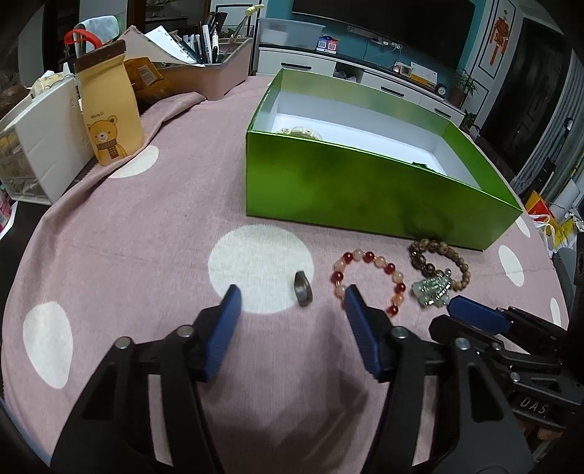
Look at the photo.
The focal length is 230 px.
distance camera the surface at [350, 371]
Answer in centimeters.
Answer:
11.3 cm
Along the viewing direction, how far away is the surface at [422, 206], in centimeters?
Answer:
15.1 cm
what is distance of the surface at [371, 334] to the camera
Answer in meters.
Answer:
0.078 m
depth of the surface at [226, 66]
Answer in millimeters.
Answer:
283 mm
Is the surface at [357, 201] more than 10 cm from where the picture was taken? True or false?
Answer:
true
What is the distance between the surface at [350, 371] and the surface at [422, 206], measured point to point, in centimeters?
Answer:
12.8 cm
